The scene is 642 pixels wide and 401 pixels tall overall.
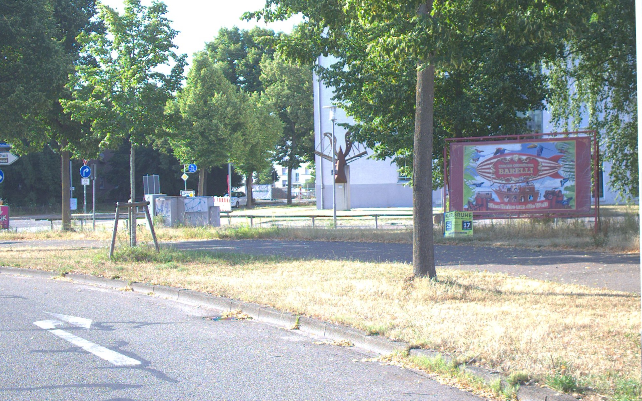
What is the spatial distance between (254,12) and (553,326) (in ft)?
25.2

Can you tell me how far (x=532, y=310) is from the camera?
13.7m

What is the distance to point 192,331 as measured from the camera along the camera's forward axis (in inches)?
508

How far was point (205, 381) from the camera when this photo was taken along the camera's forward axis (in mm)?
9297

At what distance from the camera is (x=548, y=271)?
1903 centimetres

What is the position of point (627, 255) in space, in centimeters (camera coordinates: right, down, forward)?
(568, 107, 2105)

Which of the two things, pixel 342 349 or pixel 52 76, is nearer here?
pixel 342 349

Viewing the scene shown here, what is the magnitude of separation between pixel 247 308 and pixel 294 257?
10.8m

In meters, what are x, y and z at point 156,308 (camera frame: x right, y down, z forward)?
(-2.21, 1.53, 15.63)

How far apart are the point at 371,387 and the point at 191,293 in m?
7.95

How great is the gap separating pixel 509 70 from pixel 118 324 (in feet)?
51.0

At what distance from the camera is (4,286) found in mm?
19850

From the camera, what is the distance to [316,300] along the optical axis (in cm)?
1478

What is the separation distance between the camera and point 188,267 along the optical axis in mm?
22540

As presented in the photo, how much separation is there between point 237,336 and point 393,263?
1016 centimetres

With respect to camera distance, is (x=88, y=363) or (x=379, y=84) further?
(x=379, y=84)

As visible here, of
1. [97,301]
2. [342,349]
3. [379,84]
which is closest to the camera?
[342,349]

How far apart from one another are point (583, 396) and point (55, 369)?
15.6ft

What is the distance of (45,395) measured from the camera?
28.6 feet

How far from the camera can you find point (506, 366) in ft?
29.8

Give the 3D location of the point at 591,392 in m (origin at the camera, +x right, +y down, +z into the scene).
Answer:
(1.86, 1.33, 7.83)

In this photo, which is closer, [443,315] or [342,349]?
[342,349]

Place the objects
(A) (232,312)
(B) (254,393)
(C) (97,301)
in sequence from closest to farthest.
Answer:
(B) (254,393) < (A) (232,312) < (C) (97,301)
